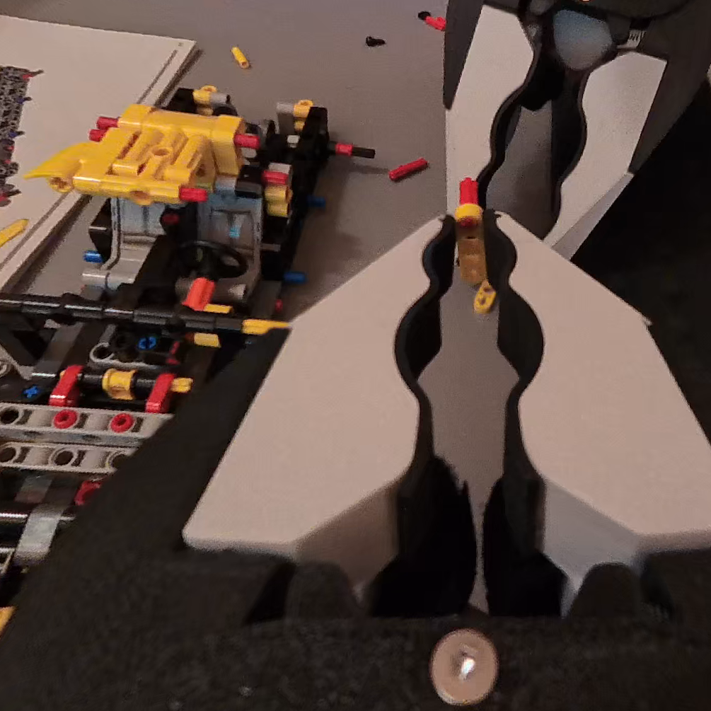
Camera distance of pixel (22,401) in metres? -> The depth is 0.203 m.
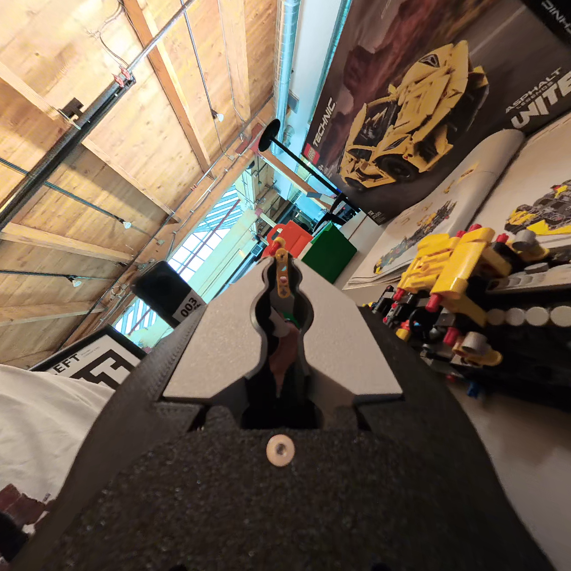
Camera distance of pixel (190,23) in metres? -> The depth is 2.884 m.
